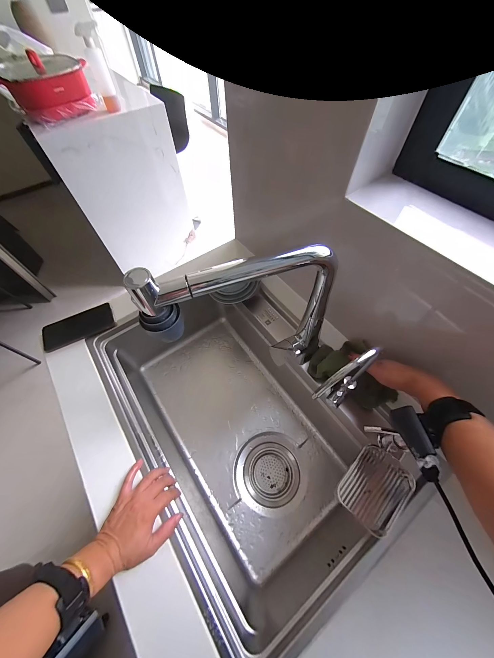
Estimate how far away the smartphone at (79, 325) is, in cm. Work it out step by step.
Edges: (42, 341), (113, 314)
Real size parallel to the image plane ≈ 19.1 cm
Size in pixels = √((113 - 42)² + (341 - 314)²) = 76 px
Focal length ≈ 240 px
Depth = focal length × real size / size in pixels = 240 × 19.1 / 76 = 60.3 cm
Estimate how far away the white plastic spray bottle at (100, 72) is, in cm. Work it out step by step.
Edges: (84, 21), (111, 113)
Real size parallel to the image plane ≈ 40.2 cm
Size in pixels = √((111 - 84)² + (113 - 21)²) = 96 px
Depth = focal length × real size / size in pixels = 240 × 40.2 / 96 = 100.5 cm
